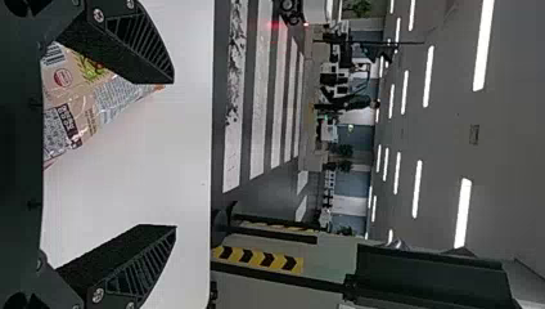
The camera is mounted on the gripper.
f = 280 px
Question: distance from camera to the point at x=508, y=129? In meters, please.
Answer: I'd estimate 2.864 meters.

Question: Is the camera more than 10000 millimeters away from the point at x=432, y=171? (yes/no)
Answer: no

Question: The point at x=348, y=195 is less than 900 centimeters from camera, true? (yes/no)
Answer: no

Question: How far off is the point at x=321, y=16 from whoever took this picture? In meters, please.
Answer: 4.093 meters or so.

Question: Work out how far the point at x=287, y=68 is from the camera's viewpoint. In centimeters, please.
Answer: That's 475.4 centimeters.

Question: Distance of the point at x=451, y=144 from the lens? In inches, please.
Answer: Close to 170.6 inches.

